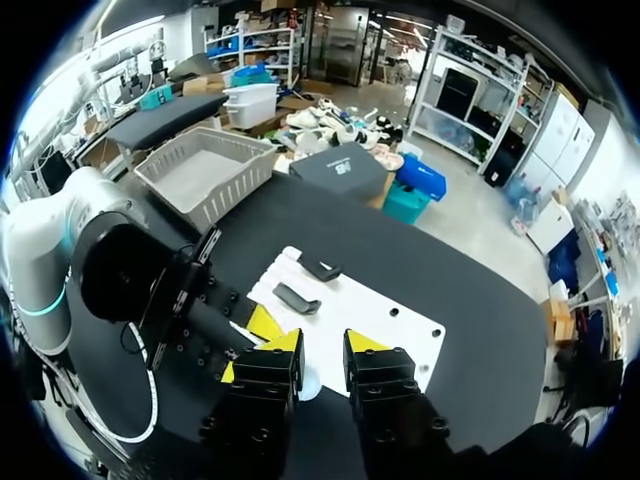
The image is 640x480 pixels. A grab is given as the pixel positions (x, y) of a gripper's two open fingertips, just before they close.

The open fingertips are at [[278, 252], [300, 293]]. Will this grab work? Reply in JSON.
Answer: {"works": false, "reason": "finger_hits_object"}

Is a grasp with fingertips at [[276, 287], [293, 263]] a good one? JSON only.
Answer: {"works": false, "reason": "finger_hits_object"}

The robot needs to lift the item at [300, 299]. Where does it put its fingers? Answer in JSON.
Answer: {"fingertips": [[288, 316], [303, 291]]}

